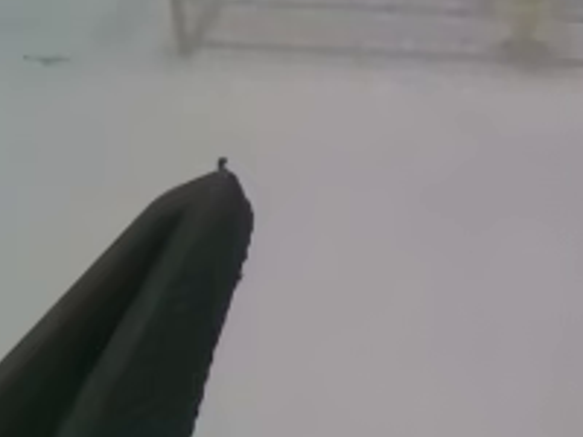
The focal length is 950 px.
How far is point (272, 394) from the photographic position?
1.062 ft

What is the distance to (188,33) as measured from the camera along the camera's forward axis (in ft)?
1.651

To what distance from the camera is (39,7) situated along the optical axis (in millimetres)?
560

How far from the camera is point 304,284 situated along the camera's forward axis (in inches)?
14.35

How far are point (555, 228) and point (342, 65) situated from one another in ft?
0.524

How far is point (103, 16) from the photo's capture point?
54.7 cm

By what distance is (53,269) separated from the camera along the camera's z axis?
38.5 centimetres

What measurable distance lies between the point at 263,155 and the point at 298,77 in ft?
0.221

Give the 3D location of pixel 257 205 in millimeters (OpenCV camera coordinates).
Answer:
(-12, -5, 403)

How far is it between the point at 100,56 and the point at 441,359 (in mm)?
267

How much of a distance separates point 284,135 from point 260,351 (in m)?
0.134

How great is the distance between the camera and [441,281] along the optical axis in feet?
1.173

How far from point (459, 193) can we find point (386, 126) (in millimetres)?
59

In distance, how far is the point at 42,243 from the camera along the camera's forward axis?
399mm

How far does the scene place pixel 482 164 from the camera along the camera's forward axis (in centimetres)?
41.2

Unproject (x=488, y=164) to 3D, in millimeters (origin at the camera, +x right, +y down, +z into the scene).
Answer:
(86, -24, 412)

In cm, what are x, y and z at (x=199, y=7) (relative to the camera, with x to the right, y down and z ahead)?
(-4.3, -10.7, 50.9)
